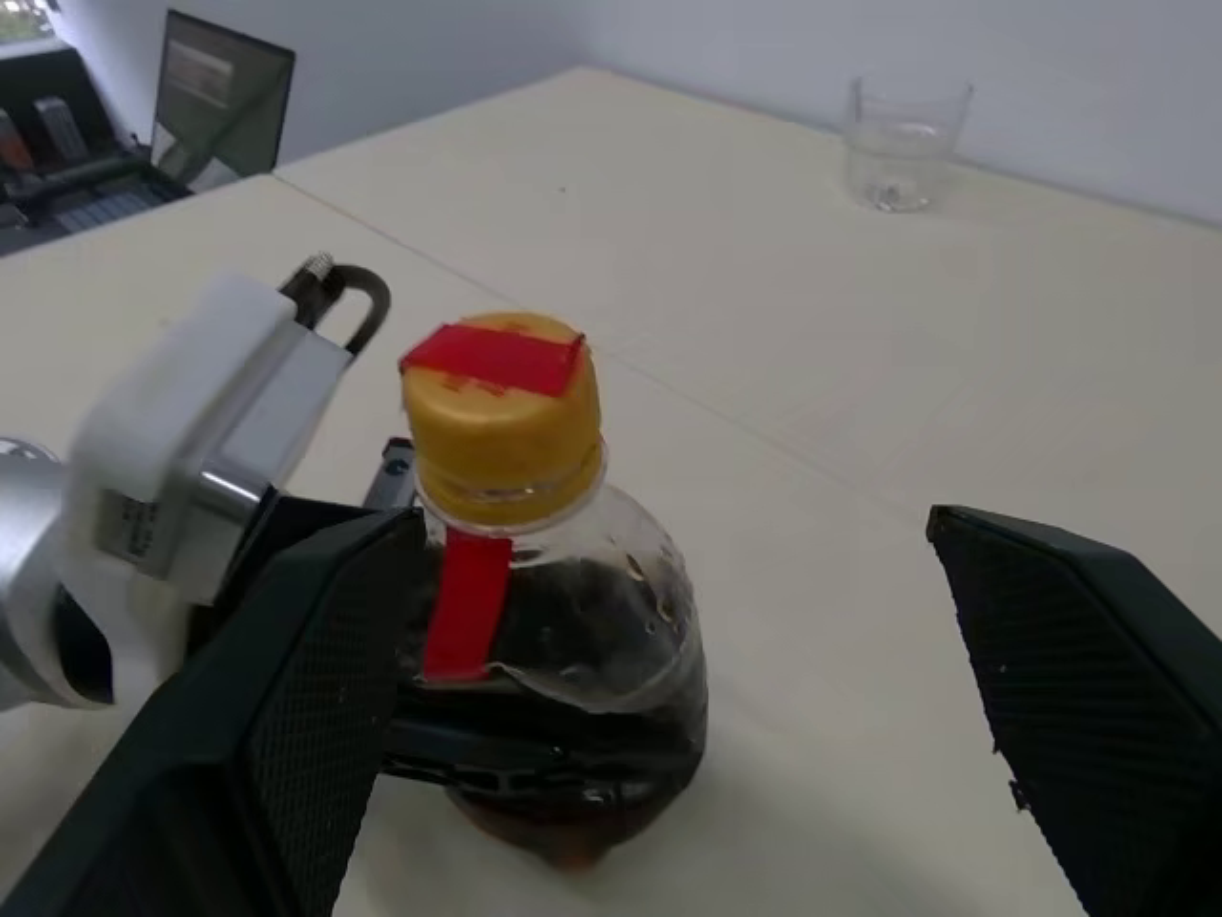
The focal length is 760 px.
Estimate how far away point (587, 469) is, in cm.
11.4
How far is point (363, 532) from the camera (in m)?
0.088
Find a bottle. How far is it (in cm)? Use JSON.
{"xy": [493, 405], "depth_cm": 10.2}
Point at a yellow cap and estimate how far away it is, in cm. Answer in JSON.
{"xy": [506, 457], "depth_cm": 10.4}
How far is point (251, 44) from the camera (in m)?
0.844
